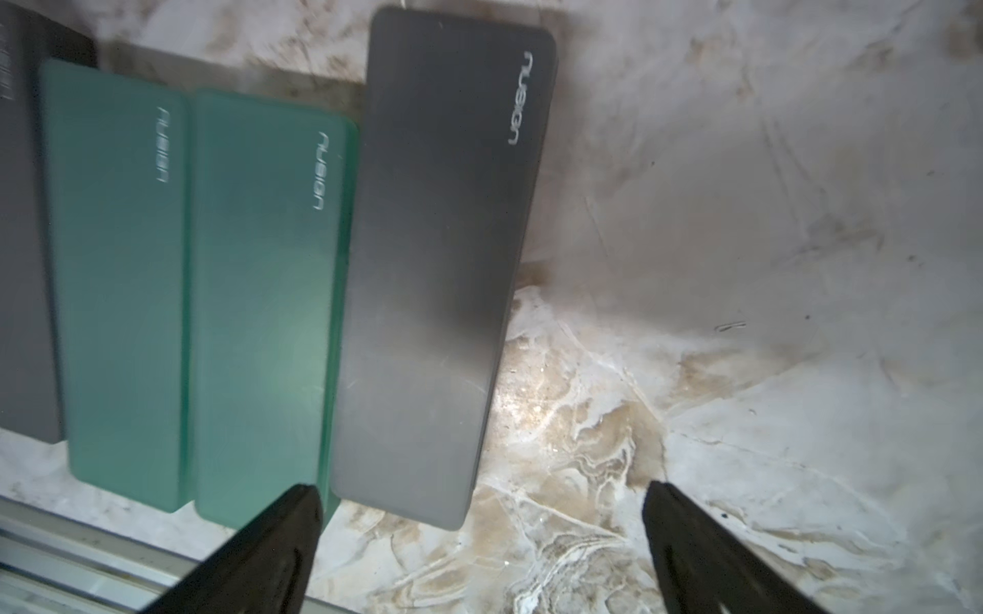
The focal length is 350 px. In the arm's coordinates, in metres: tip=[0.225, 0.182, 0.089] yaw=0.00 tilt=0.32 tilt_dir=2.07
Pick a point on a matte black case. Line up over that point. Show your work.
Matte black case: pixel (445, 177)
Where the gripper would land: (511, 384)
Gap right in the picture ≈ -0.024 m
Gap up in the picture ≈ 0.087 m
Picture right, in the arm's axes = (cos(yaw), sin(yaw)) = (cos(0.00), sin(0.00)) = (1.000, 0.000)
Picture up, in the arm's axes = (-sin(yaw), cos(yaw)) = (0.000, 1.000)
Move = gap right × picture right + gap up × picture up = -0.024 × (1.000, 0.000) + 0.087 × (0.000, 1.000) = (-0.024, 0.087) m
New position = tip + move = (0.225, 0.182) + (-0.024, 0.087) = (0.201, 0.269) m
Distance to move = √((-0.024)² + 0.087²) = 0.090 m
Lined up before the move (within 0.02 m)? 0.090 ≥ 0.02, so no
